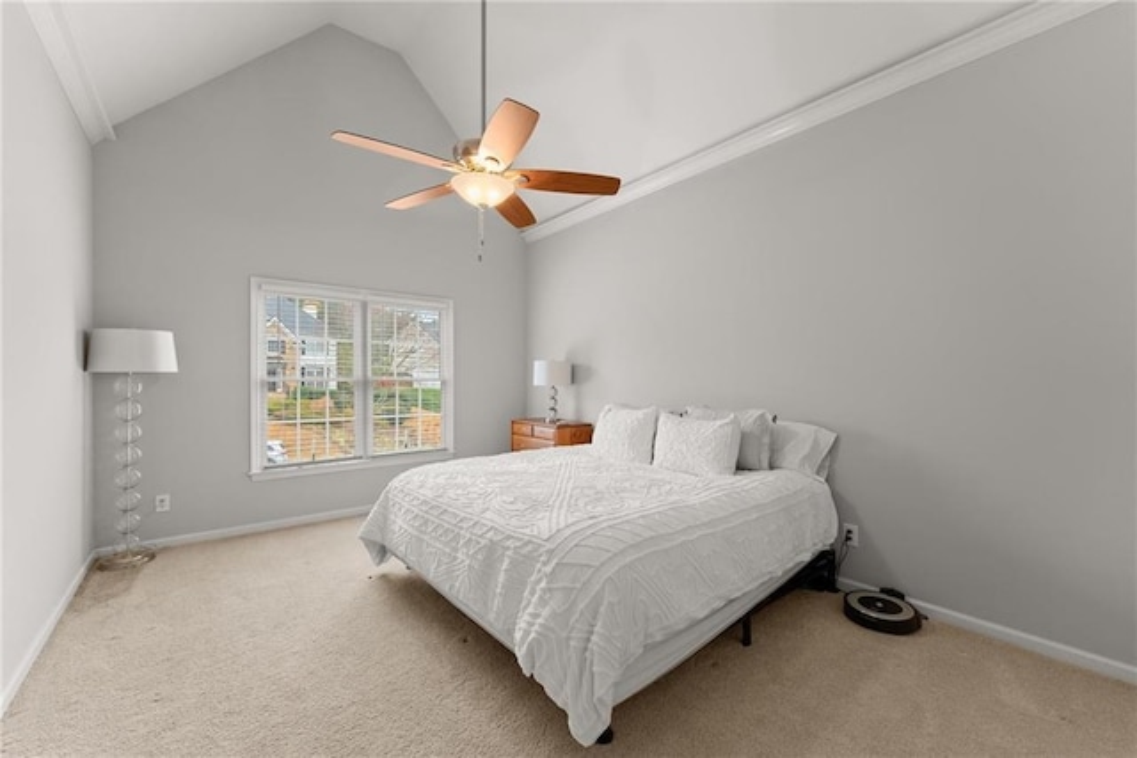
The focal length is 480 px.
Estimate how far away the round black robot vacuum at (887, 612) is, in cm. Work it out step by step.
Opposite edges: (842, 605), (923, 617)
Actual size ~ 42.2 cm
Size in the image = sqrt((923 - 842)**2 + (617 - 605)**2) = 82 px
Depth = focal length * actual size / size in the image = 480 * 42.2 / 82 = 247.0 cm
